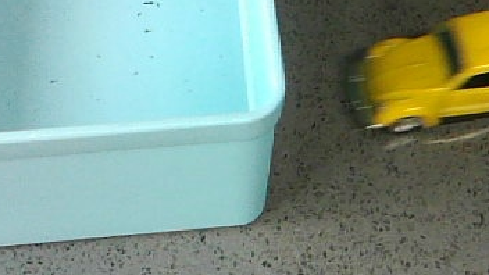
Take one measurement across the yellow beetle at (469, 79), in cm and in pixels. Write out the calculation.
Real size ≈ 4.5 cm
Opposite edges: (460, 17), (475, 113)
Size in pixels = √((475 − 460)² + (113 − 17)²) = 97 px
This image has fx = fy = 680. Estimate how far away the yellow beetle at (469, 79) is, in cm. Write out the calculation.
Distance from the camera = focal length × real size ÷ size in pixels = 680 × 4.5 ÷ 97 = 31.5 cm
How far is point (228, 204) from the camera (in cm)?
28.5
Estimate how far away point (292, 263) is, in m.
0.31
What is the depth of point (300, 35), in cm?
37.5
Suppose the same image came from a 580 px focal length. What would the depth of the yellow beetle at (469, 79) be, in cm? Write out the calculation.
Distance from the camera = focal length × real size ÷ size in pixels = 580 × 4.5 ÷ 97 = 26.9 cm
